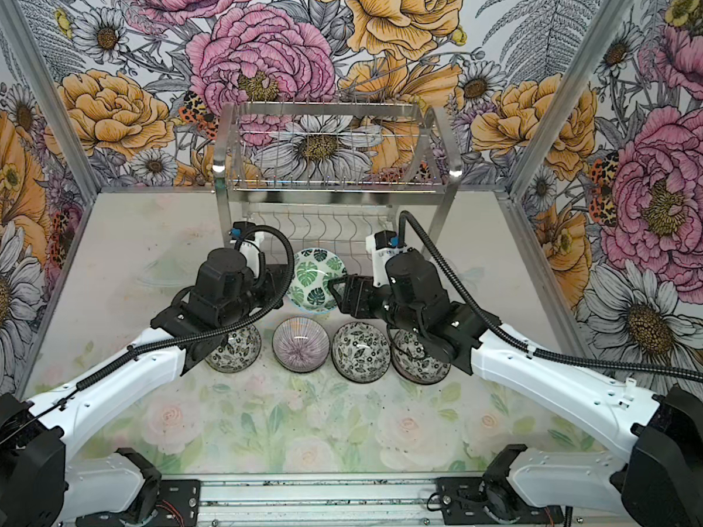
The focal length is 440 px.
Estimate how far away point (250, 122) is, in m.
1.112
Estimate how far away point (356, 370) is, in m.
0.877
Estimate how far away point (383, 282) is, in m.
0.730
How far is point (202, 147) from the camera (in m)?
1.166
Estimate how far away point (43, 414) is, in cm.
43.6
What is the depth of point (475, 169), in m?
1.243
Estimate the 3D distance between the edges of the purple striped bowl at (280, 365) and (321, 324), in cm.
11.3
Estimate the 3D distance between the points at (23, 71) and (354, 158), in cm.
79.4
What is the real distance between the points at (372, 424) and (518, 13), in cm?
87.6
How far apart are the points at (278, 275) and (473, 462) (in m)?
0.501
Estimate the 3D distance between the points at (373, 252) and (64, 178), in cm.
81.8
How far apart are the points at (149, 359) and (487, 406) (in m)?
0.672
